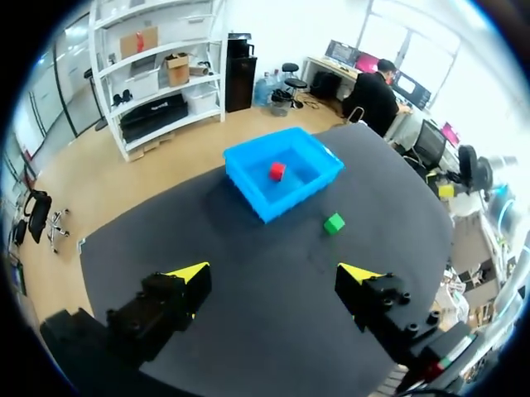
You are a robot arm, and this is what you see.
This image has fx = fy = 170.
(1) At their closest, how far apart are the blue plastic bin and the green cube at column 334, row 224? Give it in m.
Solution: 0.060 meters
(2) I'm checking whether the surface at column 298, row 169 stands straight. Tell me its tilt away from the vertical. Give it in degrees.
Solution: 89°
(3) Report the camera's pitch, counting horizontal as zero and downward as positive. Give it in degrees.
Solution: 55°
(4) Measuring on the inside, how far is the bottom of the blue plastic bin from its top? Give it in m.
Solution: 0.069 meters
